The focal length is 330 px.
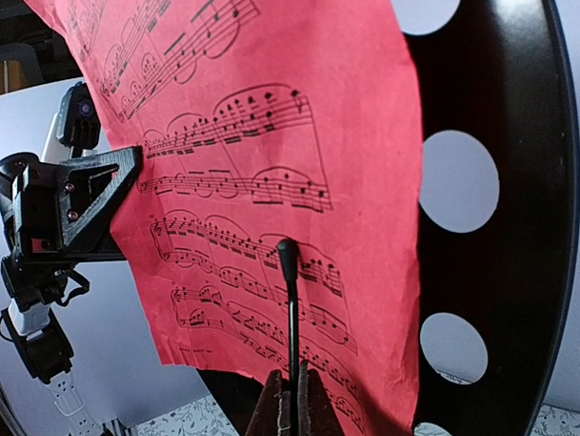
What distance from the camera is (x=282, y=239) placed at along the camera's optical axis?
0.359 feet

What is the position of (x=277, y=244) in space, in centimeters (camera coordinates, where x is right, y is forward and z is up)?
(-0.4, 11.6, -1.0)

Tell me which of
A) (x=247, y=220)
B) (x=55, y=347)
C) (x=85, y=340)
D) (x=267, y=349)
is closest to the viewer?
(x=247, y=220)

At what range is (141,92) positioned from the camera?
142mm

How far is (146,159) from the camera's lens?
173 mm

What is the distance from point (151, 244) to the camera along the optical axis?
18.8 centimetres

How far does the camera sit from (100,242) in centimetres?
19.3

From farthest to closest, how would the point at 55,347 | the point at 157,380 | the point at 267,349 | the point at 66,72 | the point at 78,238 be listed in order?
the point at 66,72 → the point at 157,380 → the point at 55,347 → the point at 78,238 → the point at 267,349

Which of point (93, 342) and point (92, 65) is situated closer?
point (92, 65)

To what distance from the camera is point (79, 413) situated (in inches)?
17.90

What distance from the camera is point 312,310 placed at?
11.2 cm

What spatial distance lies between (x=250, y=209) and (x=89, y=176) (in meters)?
0.15

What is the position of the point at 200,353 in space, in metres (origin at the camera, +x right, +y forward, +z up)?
(-0.057, 0.189, -0.086)

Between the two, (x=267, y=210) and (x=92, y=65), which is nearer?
(x=267, y=210)

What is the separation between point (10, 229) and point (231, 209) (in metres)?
0.26

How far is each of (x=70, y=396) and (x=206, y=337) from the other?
50.3 cm

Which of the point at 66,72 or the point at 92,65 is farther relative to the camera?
the point at 66,72

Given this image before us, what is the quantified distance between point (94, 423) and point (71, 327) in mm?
279

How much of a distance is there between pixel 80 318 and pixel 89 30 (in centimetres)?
78.5

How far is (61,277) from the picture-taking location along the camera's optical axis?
0.24m

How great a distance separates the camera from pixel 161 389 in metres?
0.81

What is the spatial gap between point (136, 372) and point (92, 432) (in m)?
0.30

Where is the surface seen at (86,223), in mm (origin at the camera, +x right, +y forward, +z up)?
(-126, 175, -4)
